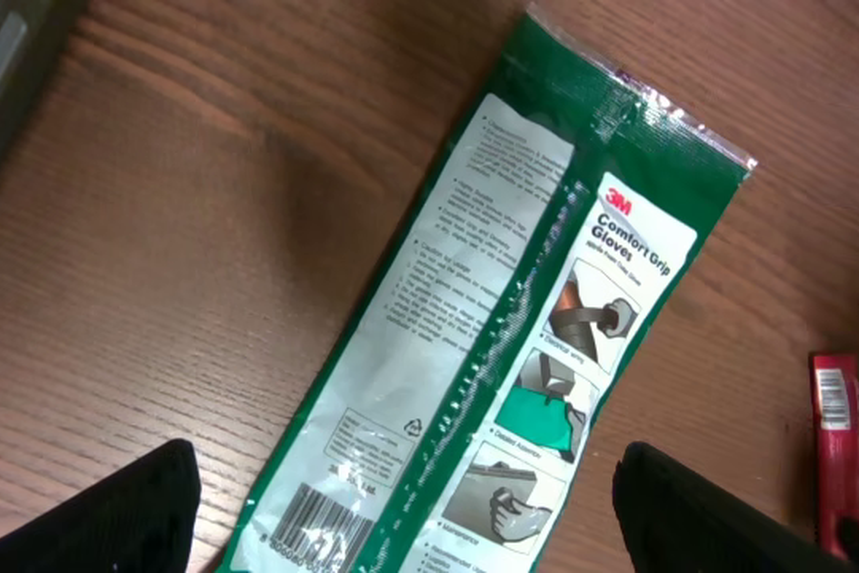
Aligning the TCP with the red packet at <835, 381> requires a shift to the right.
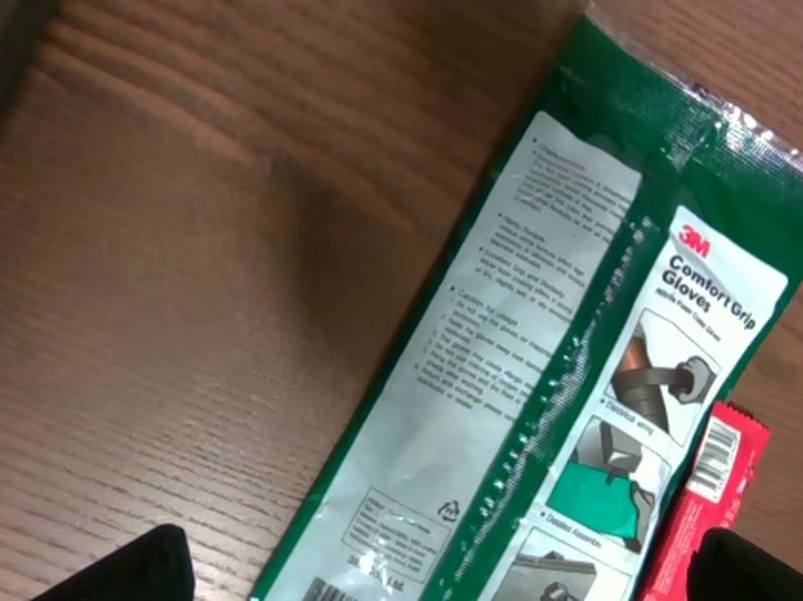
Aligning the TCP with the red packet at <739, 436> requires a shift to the right.
